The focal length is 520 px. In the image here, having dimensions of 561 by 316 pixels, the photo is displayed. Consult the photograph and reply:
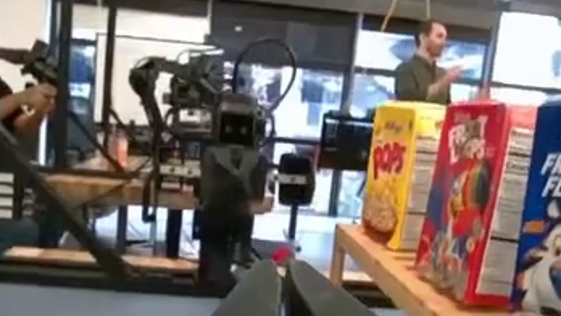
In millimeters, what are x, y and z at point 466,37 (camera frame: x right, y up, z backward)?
(1509, 972, -4441)

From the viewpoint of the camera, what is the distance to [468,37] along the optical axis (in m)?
4.44

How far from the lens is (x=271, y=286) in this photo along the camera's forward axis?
9.0cm

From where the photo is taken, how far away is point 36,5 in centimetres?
349.5

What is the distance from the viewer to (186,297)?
70.3 cm

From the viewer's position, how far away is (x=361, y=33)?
4303 millimetres

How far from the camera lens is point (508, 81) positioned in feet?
14.62

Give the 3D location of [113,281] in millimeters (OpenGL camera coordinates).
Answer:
(-240, -177, -720)

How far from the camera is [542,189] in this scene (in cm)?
33.1

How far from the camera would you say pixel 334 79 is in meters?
4.27

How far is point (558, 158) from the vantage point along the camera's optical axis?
1.066 ft
